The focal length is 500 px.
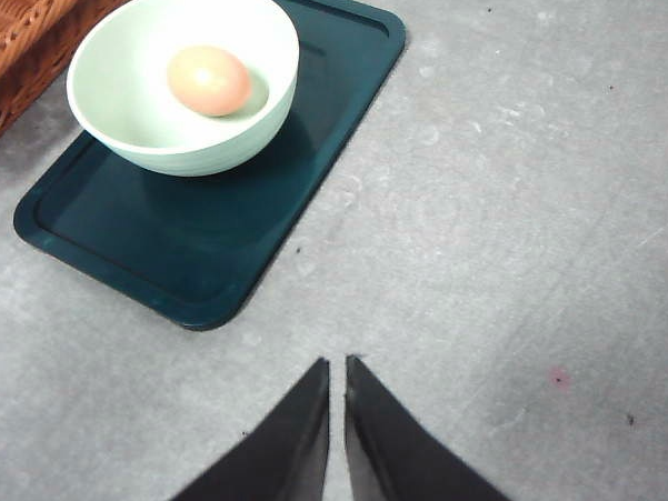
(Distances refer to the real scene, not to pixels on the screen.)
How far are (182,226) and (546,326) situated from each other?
218mm

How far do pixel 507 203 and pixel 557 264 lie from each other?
0.047 m

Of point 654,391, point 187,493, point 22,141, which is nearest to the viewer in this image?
point 187,493

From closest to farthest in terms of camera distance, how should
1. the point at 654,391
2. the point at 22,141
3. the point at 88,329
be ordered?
the point at 654,391 < the point at 88,329 < the point at 22,141

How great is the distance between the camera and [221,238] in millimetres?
303

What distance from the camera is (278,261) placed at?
29.9 cm

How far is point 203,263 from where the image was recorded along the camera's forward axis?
296 mm

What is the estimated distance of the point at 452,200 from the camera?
0.310m

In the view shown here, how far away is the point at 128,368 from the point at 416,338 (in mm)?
158

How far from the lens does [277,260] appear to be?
299 mm

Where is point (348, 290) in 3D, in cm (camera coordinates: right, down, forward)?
(0.8, 2.3, 28.8)

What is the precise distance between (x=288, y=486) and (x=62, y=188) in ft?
1.031

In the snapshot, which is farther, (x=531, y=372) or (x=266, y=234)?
(x=266, y=234)

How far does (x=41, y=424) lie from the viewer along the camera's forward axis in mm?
265

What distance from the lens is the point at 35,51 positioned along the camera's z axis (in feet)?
1.113

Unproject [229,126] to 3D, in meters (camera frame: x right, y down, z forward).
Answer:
(-0.070, -0.083, 0.336)

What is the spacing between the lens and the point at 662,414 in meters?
0.249

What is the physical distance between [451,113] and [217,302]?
0.648 ft

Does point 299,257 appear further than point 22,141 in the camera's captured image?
No

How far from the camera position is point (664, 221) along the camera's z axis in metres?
0.295

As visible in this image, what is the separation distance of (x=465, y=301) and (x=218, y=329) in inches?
5.48

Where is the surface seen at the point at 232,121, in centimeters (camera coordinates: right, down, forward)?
(-6.7, -8.6, 33.7)
